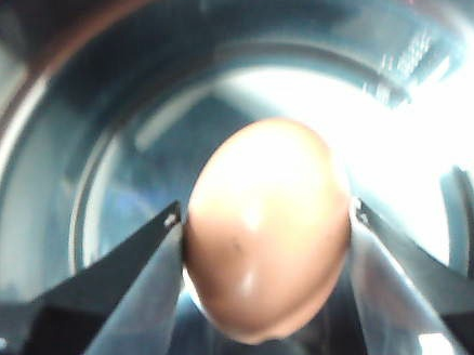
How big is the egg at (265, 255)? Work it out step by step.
Physical size ≈ 5.3 cm
Edge pixels: (263, 340), (269, 120)
Size in the image = √((269 - 263)² + (340 - 120)²) = 220 px
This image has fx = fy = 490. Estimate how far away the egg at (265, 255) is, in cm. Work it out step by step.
Distance from the camera = focal length × physical size / size in the image = 490 × 5.3 / 220 = 11.8 cm
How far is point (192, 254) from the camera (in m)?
0.12
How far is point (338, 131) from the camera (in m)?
0.19
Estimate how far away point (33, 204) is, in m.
0.17
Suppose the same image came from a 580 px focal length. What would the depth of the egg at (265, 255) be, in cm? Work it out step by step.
Distance from the camera = focal length × physical size / size in the image = 580 × 5.3 / 220 = 14.0 cm
